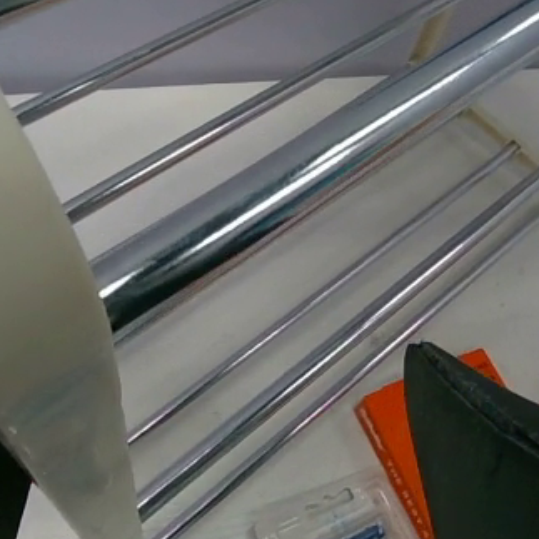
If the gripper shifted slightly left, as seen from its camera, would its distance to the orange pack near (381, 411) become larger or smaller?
Larger
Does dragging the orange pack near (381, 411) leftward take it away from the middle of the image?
No
